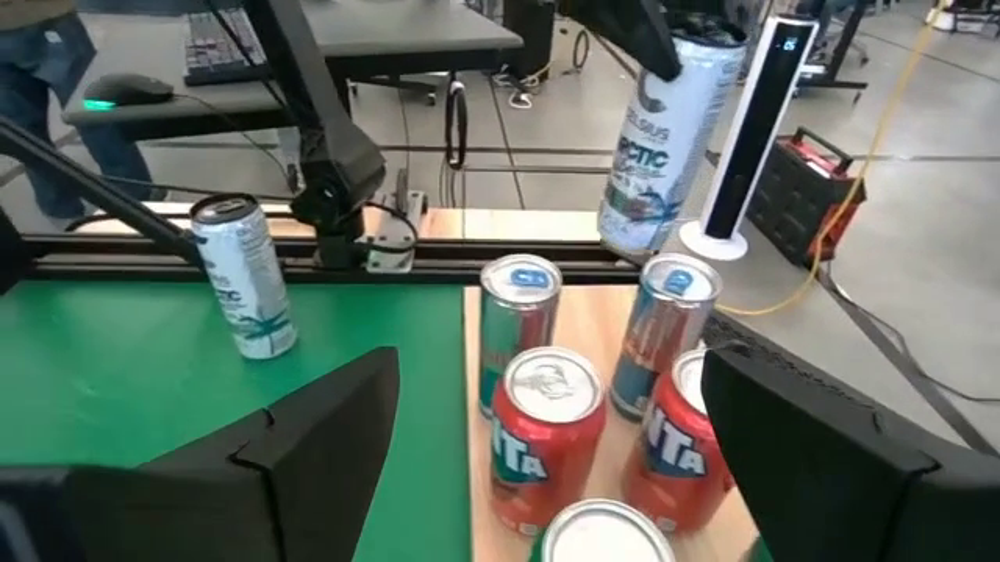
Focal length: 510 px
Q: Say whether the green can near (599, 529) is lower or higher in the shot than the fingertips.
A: Lower
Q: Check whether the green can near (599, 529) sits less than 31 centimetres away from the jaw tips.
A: Yes
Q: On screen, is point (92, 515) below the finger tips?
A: Yes
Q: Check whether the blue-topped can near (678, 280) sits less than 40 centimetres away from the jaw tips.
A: Yes
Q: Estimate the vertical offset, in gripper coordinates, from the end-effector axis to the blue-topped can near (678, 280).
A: 6.3 centimetres down
